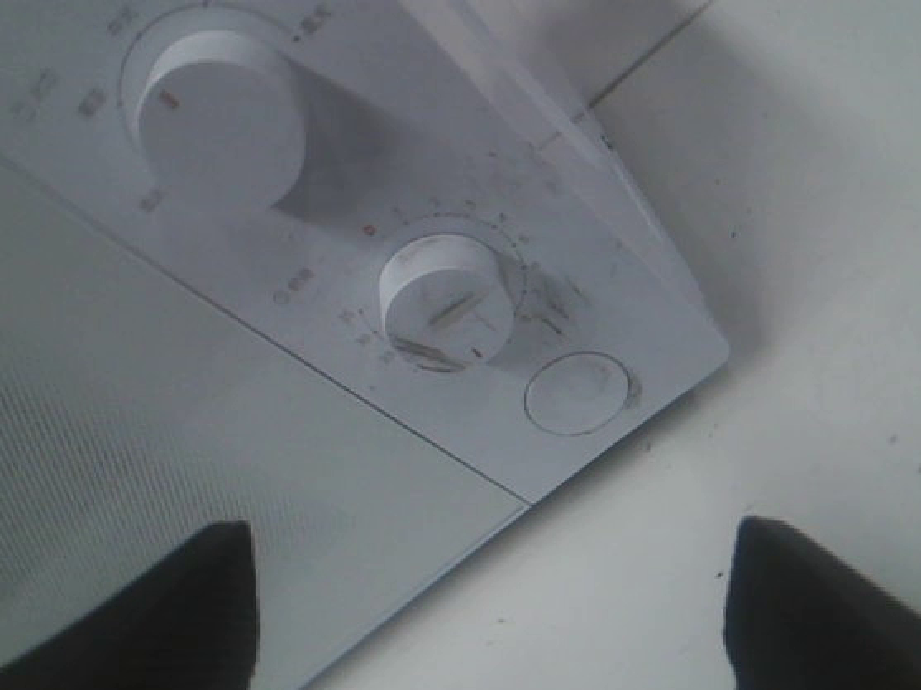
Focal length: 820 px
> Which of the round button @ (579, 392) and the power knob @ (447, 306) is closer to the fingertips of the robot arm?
The nearer one: the power knob.
